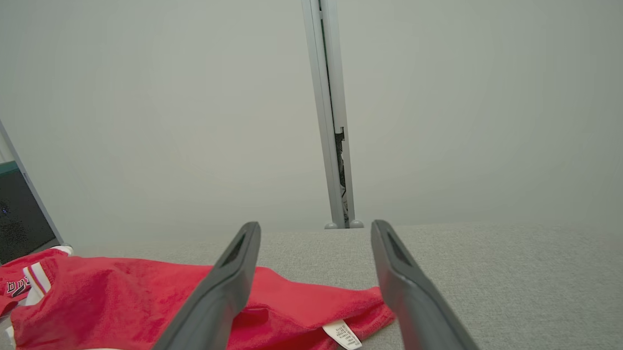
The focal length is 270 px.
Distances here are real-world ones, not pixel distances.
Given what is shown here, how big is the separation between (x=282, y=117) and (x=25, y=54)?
0.730m

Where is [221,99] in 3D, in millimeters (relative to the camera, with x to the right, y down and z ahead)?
(-227, -189, 711)

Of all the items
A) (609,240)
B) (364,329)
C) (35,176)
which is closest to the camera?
(364,329)

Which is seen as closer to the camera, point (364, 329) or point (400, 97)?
point (364, 329)

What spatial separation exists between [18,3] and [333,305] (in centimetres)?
106.7

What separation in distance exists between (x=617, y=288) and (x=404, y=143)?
0.484 m

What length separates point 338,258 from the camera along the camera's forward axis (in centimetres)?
36.9

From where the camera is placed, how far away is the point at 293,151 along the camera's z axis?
0.725 metres

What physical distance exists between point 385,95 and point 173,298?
59.2cm

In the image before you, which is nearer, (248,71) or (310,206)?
(248,71)

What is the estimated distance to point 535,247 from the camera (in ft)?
1.106

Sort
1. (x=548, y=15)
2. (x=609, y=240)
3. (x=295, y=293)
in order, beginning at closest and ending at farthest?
(x=295, y=293) → (x=609, y=240) → (x=548, y=15)

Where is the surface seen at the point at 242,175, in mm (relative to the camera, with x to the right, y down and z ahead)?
(-193, 2, 761)

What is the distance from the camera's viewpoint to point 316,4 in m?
0.632

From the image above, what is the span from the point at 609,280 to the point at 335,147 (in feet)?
1.824

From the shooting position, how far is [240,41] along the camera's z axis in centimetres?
66.7

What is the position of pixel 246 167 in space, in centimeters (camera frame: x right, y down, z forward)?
(-17.8, -1.9, 75.4)

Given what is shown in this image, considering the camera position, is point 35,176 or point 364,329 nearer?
point 364,329

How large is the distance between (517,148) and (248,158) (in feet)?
2.187

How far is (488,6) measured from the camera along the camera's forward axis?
0.578m

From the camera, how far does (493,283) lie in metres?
0.282

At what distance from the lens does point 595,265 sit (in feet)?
0.941

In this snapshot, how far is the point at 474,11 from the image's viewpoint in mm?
585
